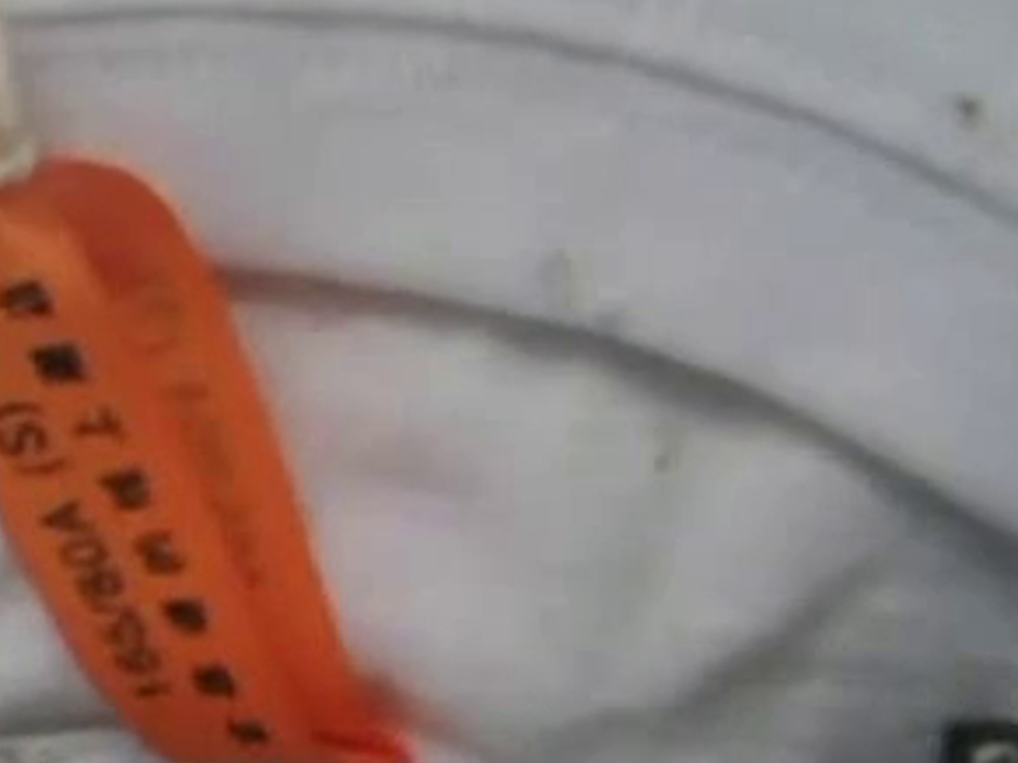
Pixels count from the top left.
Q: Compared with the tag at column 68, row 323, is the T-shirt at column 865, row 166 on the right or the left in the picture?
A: right
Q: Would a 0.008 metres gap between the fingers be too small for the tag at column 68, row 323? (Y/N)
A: Y
